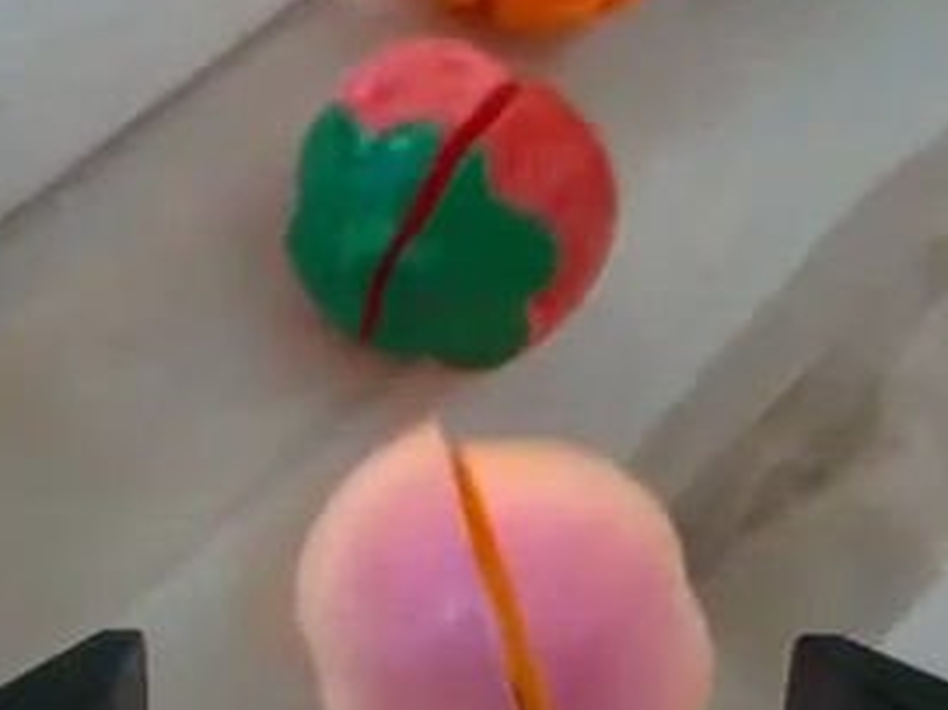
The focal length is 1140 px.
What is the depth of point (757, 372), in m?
0.195
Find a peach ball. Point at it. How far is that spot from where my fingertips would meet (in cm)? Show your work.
Where the fingertips would meet: at (474, 681), depth ≈ 11.0 cm
Peach ball: at (505, 631), depth ≈ 12.9 cm
Ahead = object depth - fingertip depth = 12.9 - 11.0 = 1.9 cm
Right of the fingertips ≈ 0.5 cm
Down from the fingertips ≈ -0.2 cm
Straight-line distance = √(ahead² + right² + down²) = √(1.9² + 0.5² + (-0.2)²) = 2.0 cm
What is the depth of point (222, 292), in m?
0.170
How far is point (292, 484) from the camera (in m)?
0.169
